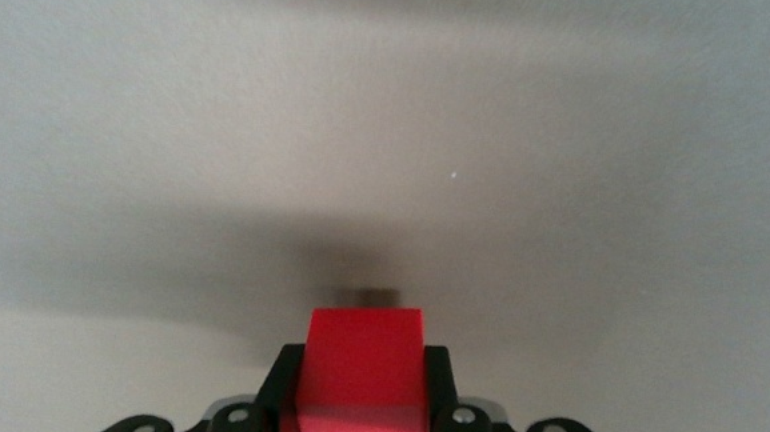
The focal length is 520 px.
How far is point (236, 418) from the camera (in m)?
0.116
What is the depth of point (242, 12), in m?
0.121
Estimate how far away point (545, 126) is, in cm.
13.2
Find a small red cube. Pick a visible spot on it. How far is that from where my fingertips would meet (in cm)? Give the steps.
Where the fingertips would meet: pixel (364, 397), depth ≈ 16.4 cm
Small red cube: pixel (362, 386), depth ≈ 13.1 cm
Forward = object depth − fingertip depth = 13.1 − 16.4 = -3.3 cm
Right of the fingertips ≈ 0.2 cm
Down from the fingertips ≈ -1.5 cm
Total distance = √(forward² + right² + down²) = √((-3.3)² + 0.2² + (-1.5)²) = 3.6 cm
